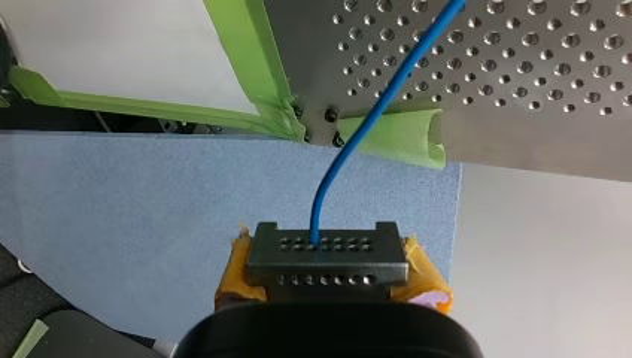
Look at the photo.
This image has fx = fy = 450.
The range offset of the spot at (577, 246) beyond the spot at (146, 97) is 0.119 m.
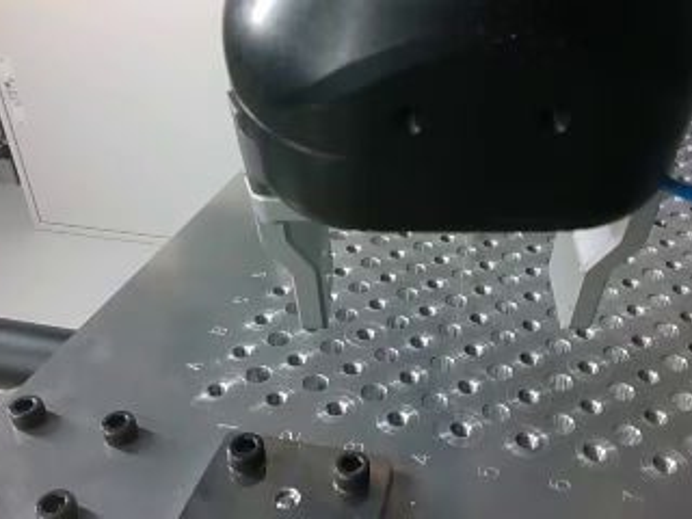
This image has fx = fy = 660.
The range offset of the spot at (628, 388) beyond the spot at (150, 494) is 0.031 m.
